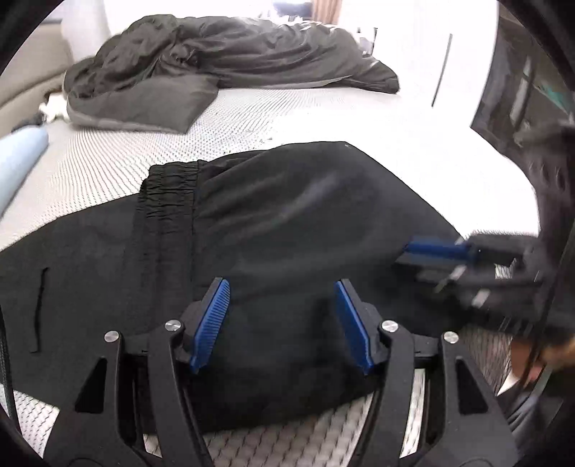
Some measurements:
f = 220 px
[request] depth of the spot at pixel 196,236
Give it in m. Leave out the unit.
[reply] 0.158
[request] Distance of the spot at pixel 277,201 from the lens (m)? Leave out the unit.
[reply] 0.191
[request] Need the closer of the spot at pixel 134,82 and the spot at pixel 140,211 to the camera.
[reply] spot at pixel 140,211
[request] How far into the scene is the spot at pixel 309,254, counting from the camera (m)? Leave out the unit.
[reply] 0.160
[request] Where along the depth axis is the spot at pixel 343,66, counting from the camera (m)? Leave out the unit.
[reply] 0.743
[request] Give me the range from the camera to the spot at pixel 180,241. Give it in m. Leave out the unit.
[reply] 0.152
